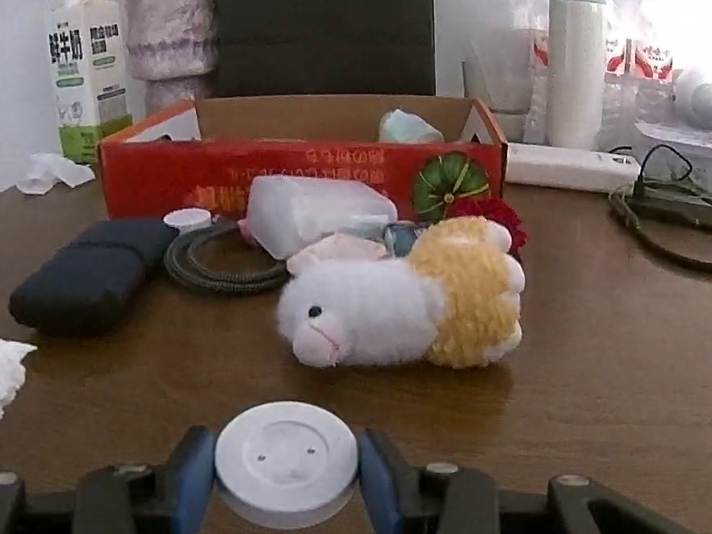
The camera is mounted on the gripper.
Taking the cardboard box at (197, 152) as the reference point, is the milk carton at (85, 25) to the right or to the left in the picture?
Answer: left
Considering only width, is the white bottle cap at (286, 458) too wide to pass between fingers opened to 45 mm? Write 1 for yes and 0 for no.
Answer: 0
Looking at the white bottle cap at (286, 458), would the milk carton at (85, 25) have to come closer to the camera or go farther from it to end up there?
Answer: closer
So to get the cardboard box at (197, 152) to the white bottle cap at (286, 458), are we moving it closer to the camera or farther from the camera?
Answer: closer
Up or down in the image: which way must the cardboard box at (197, 152) move to reach the milk carton at (85, 25)?
Answer: up
Pretend the robot grabs the white bottle cap at (286, 458) and brings it to the milk carton at (85, 25). Does the gripper carry it left or right in the frame?
Answer: left
From what you can see on screen, is the milk carton at (85, 25) up or down from the white bottle cap at (286, 458)?
Answer: up
